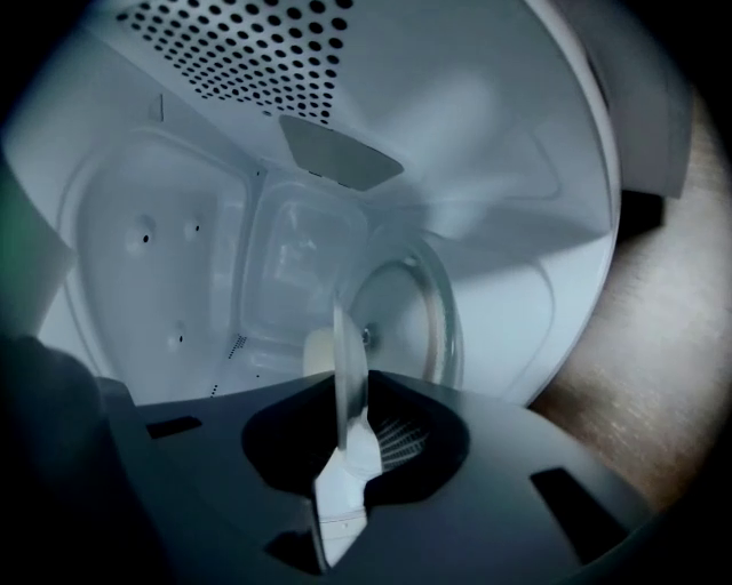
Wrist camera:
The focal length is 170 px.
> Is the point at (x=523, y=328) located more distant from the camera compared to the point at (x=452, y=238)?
No
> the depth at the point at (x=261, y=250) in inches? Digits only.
9.4
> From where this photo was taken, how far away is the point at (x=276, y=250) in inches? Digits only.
9.8
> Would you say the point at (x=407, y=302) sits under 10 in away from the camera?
Yes
